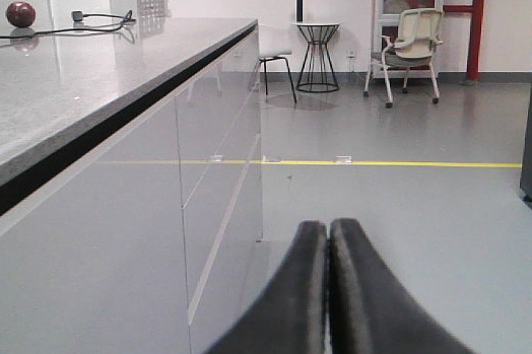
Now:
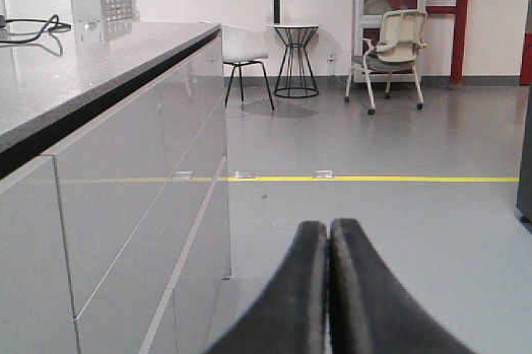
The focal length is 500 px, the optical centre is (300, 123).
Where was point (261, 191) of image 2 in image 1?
[286, 172]
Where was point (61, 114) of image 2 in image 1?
[175, 72]
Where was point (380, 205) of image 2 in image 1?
[395, 186]
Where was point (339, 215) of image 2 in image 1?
[358, 193]
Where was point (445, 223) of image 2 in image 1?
[454, 201]
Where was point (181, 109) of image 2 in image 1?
[232, 85]
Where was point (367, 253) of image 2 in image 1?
on the gripper
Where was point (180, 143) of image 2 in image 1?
[231, 112]
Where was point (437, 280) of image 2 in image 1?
[444, 246]
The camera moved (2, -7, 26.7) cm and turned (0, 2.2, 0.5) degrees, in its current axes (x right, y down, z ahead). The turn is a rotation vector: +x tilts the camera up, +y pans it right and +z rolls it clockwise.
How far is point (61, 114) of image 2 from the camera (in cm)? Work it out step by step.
Same point in image 1: (175, 72)
Lens distortion: small
With the camera's turn undone = (175, 72) rotated by (0, -2.2, -0.5) degrees = (154, 73)
Parallax in x = 154 − 61 = 93 px
Pixels from centre = 154 − 300 = -146 px
Depth = (focal length × move right − pixels from centre × move ahead) ÷ parallax = (500 × 2 − (-146) × 26.7) ÷ 93 = (1000 − (-3898.2)) ÷ 93 = 4898.2 ÷ 93 = 52.7 cm
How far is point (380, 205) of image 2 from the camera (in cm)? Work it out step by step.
Same point in image 1: (395, 186)
Lens distortion: small
With the camera's turn undone = (395, 186) rotated by (0, -2.2, -0.5) degrees = (376, 185)
Parallax in y = 185 − 205 = -20 px
Pixels from centre = 185 − 123 = 62 px
Depth = (focal length × move down − pixels from centre × move ahead) ÷ parallax = (500 × (-7) − 62 × 26.7) ÷ (-20) = (-3500 − 1655.4) ÷ (-20) = -5155.4 ÷ (-20) = 257.8 cm
